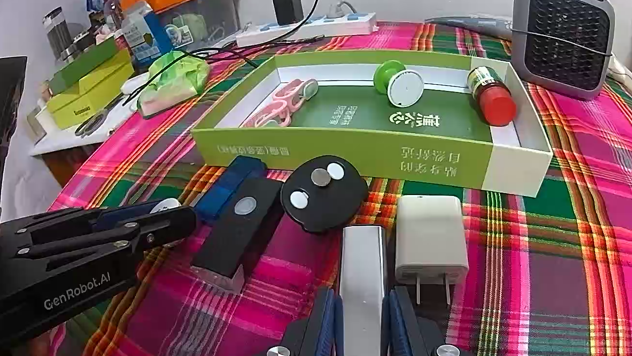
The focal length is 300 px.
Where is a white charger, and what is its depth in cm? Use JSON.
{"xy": [432, 253], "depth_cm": 12.5}
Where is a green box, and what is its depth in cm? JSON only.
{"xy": [507, 158], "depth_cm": 14.8}
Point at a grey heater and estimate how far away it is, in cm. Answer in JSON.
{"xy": [564, 25], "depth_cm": 19.7}
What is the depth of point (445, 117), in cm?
22.3
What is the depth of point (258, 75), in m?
0.255
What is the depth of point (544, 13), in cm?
19.9
